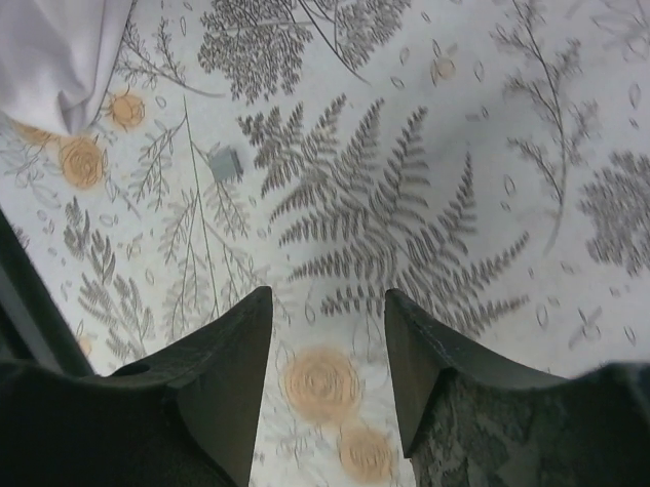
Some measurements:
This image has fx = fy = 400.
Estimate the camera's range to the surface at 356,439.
Depth: 20 cm.
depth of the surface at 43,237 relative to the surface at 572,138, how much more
6 cm, approximately.
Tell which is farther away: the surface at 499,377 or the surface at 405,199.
The more distant is the surface at 405,199.
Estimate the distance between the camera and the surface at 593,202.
Somewhere near 17 cm.
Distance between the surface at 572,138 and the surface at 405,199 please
I'd say 7 cm.
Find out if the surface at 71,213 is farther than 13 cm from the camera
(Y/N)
Y.
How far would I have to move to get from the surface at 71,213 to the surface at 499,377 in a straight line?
That's roughly 23 cm.
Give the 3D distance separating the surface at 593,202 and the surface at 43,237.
28 cm
